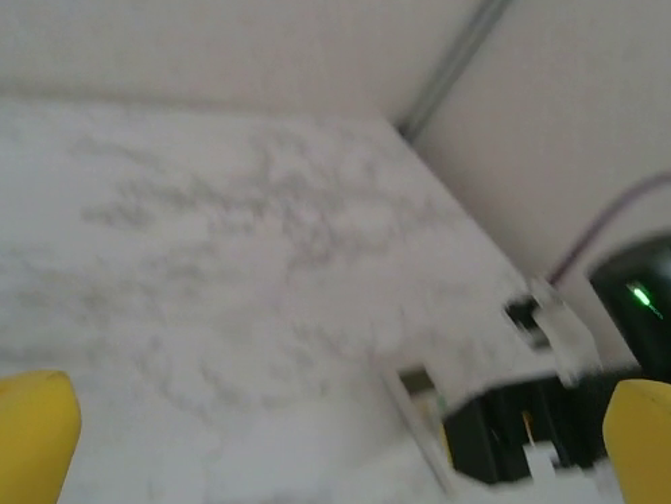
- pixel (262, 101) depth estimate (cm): 72.1
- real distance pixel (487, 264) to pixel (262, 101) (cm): 38.6
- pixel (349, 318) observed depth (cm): 54.0
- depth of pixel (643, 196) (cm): 67.8
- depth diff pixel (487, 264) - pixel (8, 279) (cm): 34.6
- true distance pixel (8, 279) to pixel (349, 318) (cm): 30.1
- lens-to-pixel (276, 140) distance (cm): 70.0
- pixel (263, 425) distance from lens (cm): 41.4
